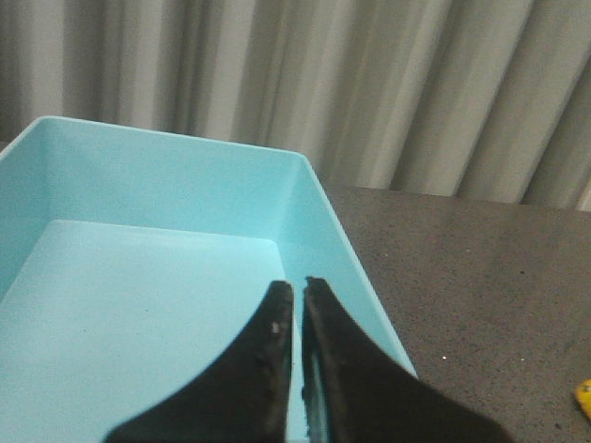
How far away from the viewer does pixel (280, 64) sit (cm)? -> 62.1 cm
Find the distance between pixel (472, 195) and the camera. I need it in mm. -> 792 mm
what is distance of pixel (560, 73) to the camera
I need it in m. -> 0.689 m
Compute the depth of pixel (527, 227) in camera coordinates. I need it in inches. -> 29.2 in
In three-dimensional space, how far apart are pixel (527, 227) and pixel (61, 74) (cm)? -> 70.2 cm
